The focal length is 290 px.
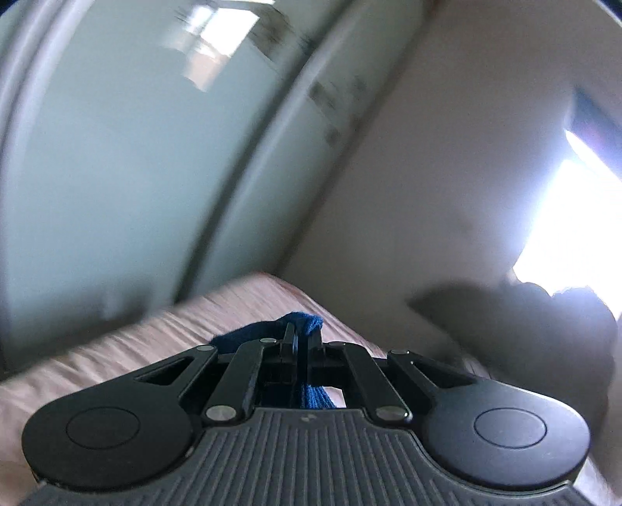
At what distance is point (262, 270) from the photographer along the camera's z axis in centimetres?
155.8

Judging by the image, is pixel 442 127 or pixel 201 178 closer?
pixel 201 178

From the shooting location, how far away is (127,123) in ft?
1.49

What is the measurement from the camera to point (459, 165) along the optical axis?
4.500ft

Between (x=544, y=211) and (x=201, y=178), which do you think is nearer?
(x=201, y=178)

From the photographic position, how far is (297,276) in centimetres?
173.4

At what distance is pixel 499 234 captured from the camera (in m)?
1.34

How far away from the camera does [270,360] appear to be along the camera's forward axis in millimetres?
95

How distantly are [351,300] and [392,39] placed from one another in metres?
1.43

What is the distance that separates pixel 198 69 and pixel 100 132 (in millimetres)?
257

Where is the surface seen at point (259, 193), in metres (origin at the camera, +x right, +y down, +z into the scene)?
(-0.178, -0.248, 1.040)

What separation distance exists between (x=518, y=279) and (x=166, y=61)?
178.7 centimetres

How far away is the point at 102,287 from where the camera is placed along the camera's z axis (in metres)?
0.65

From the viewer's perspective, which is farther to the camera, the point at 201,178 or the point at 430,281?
the point at 430,281

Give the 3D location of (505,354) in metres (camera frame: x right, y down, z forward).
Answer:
(1.157, 0.547, 1.347)

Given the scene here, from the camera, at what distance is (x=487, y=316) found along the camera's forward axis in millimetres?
1378

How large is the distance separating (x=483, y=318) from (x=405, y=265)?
0.55 m

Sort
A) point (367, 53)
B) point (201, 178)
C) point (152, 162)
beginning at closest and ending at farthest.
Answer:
point (152, 162) < point (201, 178) < point (367, 53)

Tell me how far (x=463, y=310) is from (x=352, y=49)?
4.560 ft

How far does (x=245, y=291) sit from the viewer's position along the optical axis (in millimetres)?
699

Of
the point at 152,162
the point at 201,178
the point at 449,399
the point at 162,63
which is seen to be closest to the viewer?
the point at 449,399

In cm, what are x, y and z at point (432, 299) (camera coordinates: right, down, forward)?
(68.8, 21.4, 148.2)

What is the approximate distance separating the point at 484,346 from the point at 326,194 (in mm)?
1276
